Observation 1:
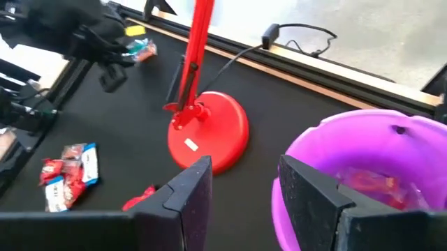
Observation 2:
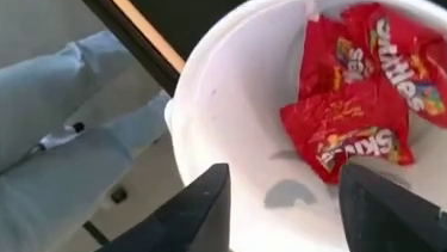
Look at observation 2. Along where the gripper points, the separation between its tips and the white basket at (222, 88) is 10.0 centimeters.
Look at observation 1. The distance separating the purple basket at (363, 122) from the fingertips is 16.3 centimeters.
